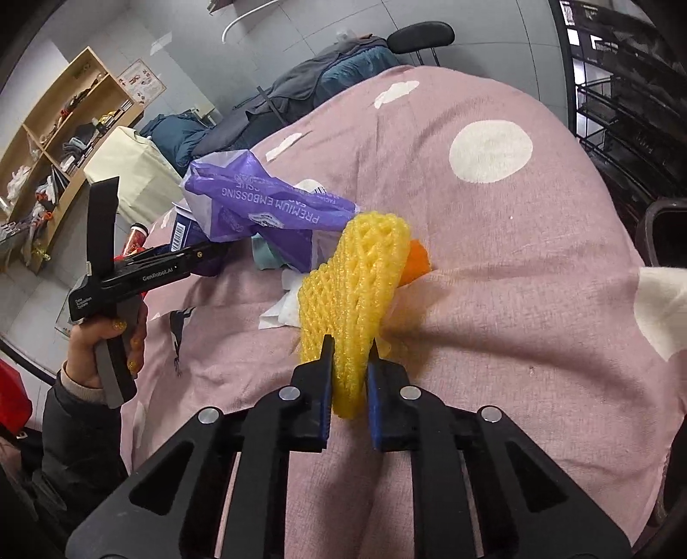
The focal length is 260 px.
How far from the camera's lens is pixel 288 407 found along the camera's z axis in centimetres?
7.1

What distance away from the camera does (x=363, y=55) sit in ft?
2.468

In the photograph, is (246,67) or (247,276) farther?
(246,67)

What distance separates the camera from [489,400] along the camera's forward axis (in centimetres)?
8.5

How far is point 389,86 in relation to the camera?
0.279 m

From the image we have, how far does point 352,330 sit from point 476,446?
65 mm

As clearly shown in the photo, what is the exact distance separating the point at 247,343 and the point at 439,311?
149 millimetres

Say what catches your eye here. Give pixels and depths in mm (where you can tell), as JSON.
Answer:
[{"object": "yellow foam fruit net", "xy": [356, 292]}, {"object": "purple tissue wrapper", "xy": [266, 202], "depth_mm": 158}, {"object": "wooden shelf", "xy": [63, 137]}]

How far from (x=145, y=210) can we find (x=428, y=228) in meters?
1.695

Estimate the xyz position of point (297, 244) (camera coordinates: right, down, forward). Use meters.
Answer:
(-0.039, -0.025, 0.199)

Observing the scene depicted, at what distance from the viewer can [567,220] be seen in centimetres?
10.4

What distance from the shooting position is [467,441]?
62 millimetres

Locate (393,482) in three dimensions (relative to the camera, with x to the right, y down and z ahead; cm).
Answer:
(1.8, 8.2, 8.1)

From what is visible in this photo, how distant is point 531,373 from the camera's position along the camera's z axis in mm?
81

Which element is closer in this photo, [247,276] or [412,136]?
[412,136]

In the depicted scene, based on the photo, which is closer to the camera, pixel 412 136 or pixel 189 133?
pixel 412 136

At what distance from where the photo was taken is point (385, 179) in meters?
0.219

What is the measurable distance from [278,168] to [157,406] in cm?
33.5
